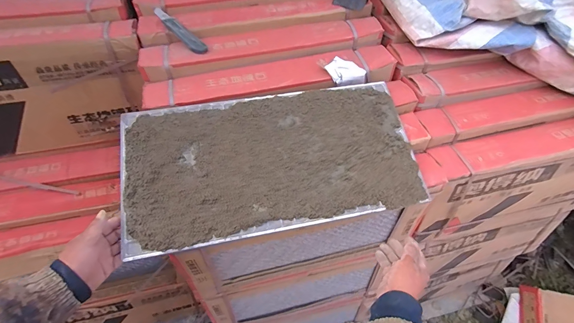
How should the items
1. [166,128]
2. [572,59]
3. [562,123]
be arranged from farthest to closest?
1. [562,123]
2. [572,59]
3. [166,128]

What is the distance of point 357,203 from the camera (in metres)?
0.572

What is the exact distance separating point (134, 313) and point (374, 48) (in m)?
1.171

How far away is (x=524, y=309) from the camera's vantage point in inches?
47.14

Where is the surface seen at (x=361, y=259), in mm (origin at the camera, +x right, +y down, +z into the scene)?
(214, 283, 842)

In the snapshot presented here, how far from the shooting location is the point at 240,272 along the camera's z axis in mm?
709

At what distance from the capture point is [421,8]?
70.4 centimetres

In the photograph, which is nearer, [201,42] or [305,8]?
[201,42]

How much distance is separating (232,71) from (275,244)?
41.3 cm

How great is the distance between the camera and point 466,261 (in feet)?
3.393

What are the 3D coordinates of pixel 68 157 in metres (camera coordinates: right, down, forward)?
(-0.623, -0.011, 0.832)

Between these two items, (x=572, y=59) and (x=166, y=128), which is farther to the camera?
(x=572, y=59)

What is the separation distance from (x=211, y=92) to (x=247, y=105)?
0.100 m

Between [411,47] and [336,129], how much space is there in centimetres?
34.4

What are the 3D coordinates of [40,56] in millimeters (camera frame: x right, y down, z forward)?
(-547, -233, 648)

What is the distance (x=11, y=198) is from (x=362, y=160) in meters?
0.911

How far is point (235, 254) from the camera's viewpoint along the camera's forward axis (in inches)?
25.21

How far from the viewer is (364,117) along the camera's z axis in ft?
2.119

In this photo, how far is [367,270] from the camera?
35.59 inches

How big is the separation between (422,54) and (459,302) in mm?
1156

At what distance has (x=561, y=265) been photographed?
1.383 metres

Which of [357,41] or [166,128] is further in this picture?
[357,41]

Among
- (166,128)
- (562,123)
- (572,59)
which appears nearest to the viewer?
(166,128)
